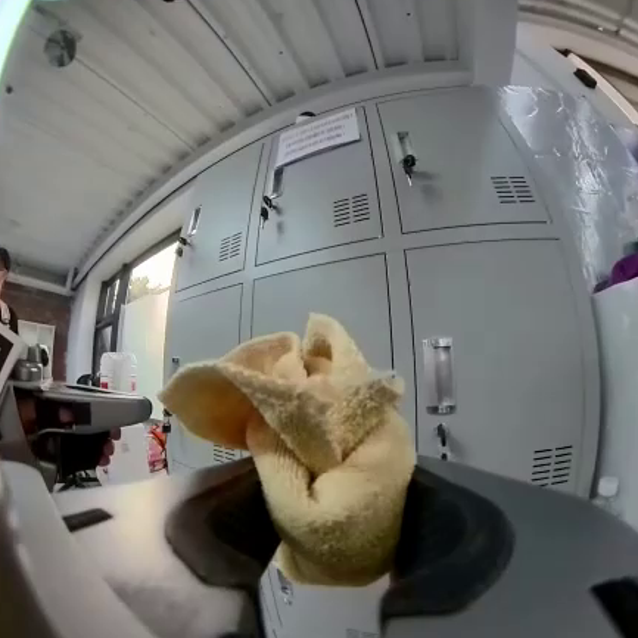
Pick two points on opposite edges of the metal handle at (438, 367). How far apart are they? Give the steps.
True size ≈ 10.6 cm
Opposite edges: (436, 337), (441, 412)
Apparent size = √((441 − 436)² + (412 − 337)²) = 75 px
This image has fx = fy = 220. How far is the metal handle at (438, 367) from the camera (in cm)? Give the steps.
Depth = focal length × true size ÷ apparent size = 220 × 10.6 ÷ 75 = 31.1 cm
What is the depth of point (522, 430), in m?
0.247
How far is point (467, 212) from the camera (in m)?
0.308
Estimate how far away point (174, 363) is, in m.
0.481
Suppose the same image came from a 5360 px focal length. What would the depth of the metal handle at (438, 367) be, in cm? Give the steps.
Depth = focal length × true size ÷ apparent size = 5360 × 10.6 ÷ 75 = 757.5 cm
